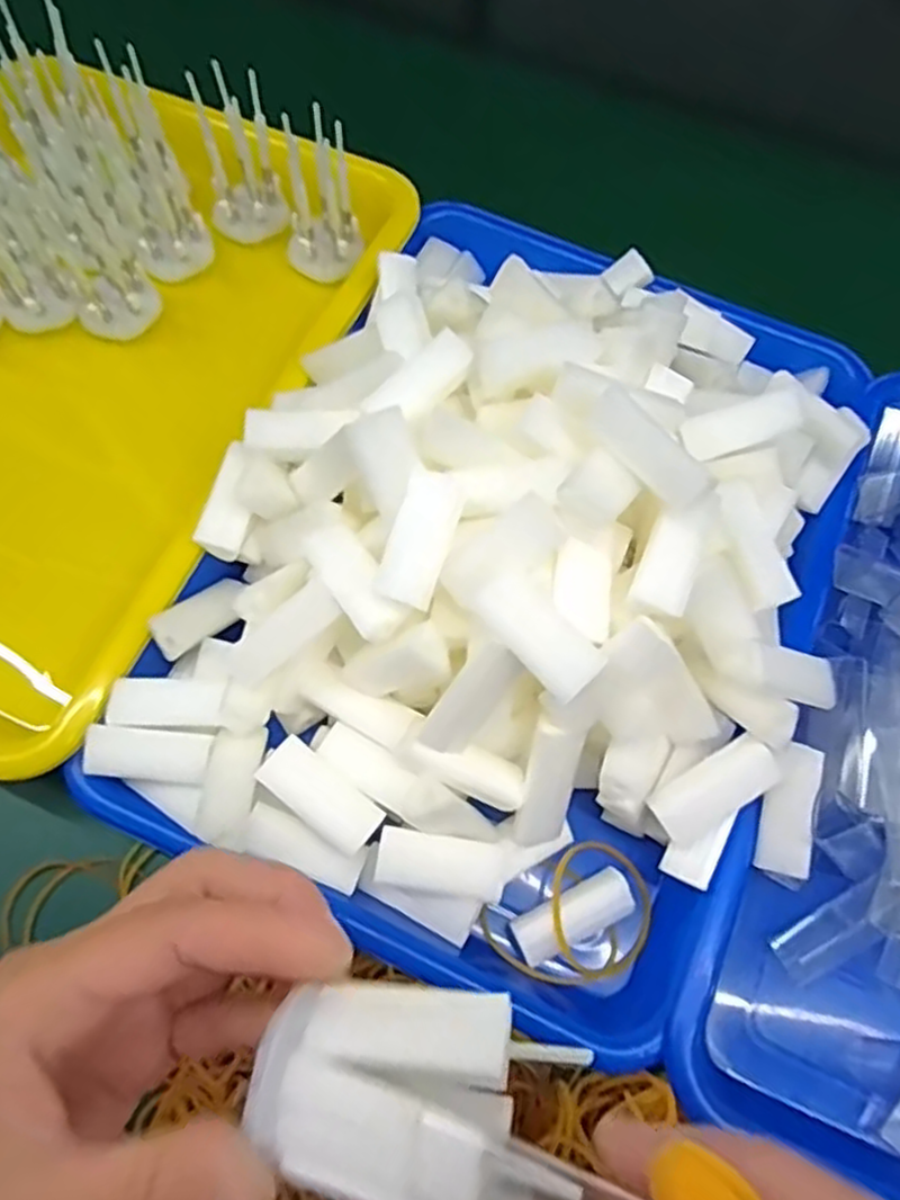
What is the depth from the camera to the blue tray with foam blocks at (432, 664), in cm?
31.1
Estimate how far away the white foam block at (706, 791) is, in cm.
28.4
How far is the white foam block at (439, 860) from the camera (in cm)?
28.6
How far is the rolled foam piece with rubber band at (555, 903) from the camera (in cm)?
29.6
